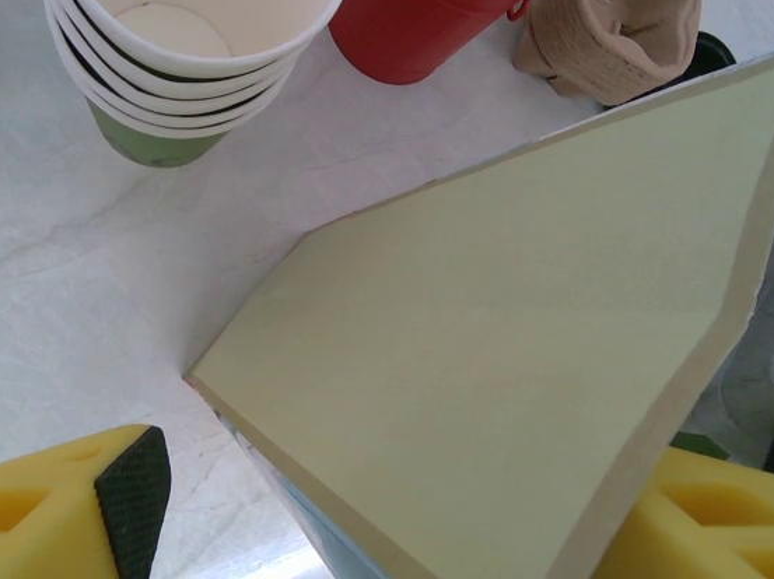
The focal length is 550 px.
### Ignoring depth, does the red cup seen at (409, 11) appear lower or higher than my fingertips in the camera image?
Higher

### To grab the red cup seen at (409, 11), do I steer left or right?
Right

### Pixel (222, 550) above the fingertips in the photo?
No

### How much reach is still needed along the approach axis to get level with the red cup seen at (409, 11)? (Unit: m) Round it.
0.25 m

